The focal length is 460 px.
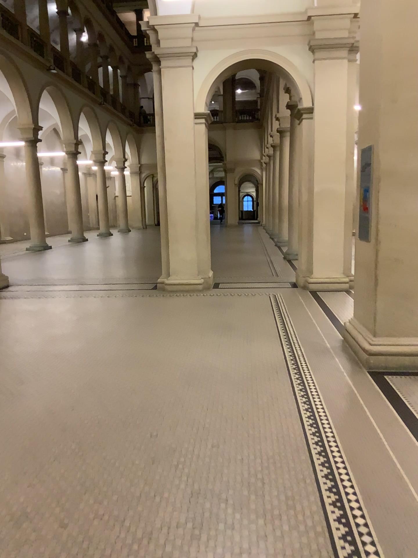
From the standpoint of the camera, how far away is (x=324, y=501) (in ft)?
7.96

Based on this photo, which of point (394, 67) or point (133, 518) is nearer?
point (133, 518)

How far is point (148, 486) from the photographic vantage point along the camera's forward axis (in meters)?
2.60

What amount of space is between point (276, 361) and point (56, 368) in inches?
83.5

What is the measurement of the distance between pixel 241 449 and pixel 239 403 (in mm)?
691

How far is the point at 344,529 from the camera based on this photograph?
222cm

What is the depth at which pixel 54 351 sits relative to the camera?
488 centimetres

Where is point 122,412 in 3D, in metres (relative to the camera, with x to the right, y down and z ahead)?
(-0.66, 1.06, 3.54)

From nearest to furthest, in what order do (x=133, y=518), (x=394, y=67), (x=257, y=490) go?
(x=133, y=518), (x=257, y=490), (x=394, y=67)

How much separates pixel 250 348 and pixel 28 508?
288 cm

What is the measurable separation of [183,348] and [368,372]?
1.88 metres

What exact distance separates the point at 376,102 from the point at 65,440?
12.7ft

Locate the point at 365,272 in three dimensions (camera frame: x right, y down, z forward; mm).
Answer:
(1486, -4, 4359)

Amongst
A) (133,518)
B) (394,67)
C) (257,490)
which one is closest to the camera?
(133,518)

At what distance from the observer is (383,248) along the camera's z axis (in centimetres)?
424

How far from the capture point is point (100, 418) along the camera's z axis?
3.43 meters

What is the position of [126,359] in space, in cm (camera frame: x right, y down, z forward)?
(-82, 87, 464)

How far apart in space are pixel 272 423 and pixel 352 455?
2.09ft

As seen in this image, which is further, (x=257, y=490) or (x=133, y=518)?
(x=257, y=490)

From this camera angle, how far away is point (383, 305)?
431 cm

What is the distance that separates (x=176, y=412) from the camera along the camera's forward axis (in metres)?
3.53

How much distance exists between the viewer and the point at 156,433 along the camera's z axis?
320 centimetres
